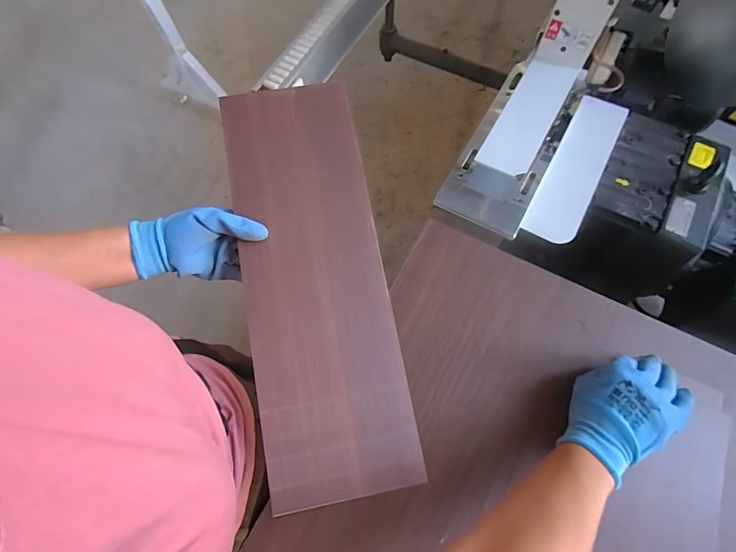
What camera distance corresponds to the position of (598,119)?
66.2 centimetres

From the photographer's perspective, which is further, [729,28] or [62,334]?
[729,28]

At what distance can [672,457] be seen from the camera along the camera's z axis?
1.488 feet

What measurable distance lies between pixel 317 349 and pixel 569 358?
0.34 meters

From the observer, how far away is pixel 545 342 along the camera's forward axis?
0.51 meters

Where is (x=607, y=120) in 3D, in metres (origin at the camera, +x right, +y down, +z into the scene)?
(0.425, -0.276, 0.661)

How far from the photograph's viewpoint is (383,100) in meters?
1.90

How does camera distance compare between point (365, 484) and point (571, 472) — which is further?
point (365, 484)

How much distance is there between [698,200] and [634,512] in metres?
0.48

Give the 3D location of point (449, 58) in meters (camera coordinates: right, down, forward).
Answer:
(0.236, -0.631, 1.080)

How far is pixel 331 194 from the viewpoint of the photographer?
0.47 metres

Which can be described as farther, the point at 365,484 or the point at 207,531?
the point at 365,484

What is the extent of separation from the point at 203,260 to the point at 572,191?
1.885 ft

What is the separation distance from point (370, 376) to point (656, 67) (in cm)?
80.9

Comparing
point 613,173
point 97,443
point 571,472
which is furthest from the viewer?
point 613,173

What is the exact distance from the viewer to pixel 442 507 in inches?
17.61

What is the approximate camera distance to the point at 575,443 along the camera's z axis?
0.39 metres

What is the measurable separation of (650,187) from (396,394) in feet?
1.81

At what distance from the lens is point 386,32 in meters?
1.08

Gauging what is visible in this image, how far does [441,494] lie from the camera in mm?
455

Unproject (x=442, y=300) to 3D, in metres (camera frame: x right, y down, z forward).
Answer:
(0.108, 0.036, 0.538)

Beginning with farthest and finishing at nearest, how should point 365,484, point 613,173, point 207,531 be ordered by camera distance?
point 613,173
point 365,484
point 207,531

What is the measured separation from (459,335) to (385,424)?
0.572 feet
